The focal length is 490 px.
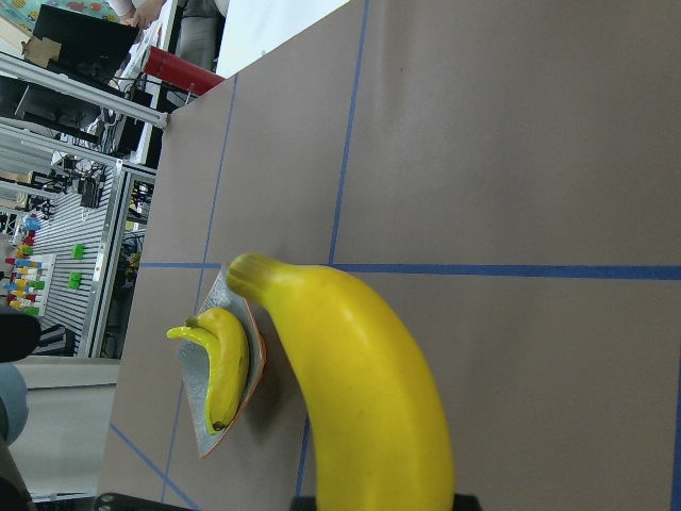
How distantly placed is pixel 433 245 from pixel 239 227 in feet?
1.45

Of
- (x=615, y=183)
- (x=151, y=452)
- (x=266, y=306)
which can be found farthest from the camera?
(x=151, y=452)

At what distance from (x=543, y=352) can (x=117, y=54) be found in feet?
6.54

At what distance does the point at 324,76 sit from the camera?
73.5 centimetres

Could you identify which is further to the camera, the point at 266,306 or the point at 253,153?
the point at 253,153

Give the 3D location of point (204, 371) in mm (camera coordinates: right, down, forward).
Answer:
(-203, 175, 733)

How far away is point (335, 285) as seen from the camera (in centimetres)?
15.3

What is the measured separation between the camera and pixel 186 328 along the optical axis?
75.4 centimetres

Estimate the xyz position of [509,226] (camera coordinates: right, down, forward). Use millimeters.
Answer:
(152, -25, 445)

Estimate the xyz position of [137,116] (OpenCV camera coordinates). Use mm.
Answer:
(-513, -347, 1240)

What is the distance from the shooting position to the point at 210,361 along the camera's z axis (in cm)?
70.2

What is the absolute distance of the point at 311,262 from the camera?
67.1 cm

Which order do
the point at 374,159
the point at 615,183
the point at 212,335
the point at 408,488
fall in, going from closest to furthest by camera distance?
the point at 408,488 < the point at 615,183 < the point at 374,159 < the point at 212,335

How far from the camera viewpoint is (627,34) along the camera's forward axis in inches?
15.47

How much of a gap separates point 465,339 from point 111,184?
5.506 ft

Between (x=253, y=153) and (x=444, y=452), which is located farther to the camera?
(x=253, y=153)

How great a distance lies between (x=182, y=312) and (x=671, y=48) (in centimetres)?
87.6

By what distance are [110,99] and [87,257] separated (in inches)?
33.07

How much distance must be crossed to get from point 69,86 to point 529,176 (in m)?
1.11

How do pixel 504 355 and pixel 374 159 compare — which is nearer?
pixel 504 355

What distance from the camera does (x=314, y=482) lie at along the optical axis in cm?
58.0

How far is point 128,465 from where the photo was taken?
105.0 centimetres

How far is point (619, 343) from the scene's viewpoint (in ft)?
1.17
